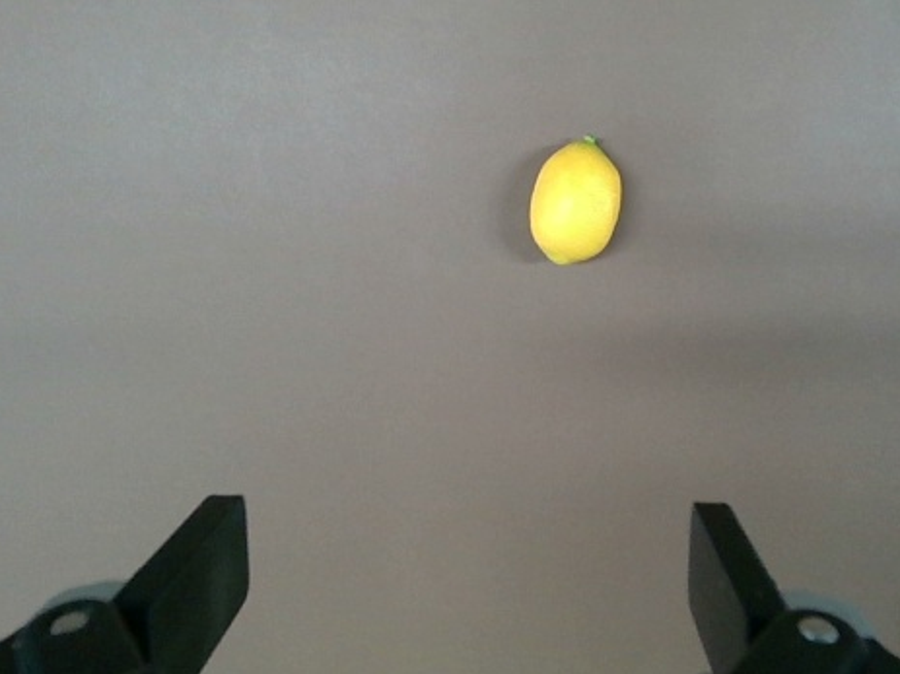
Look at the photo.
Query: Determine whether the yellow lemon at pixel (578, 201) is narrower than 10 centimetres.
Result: yes
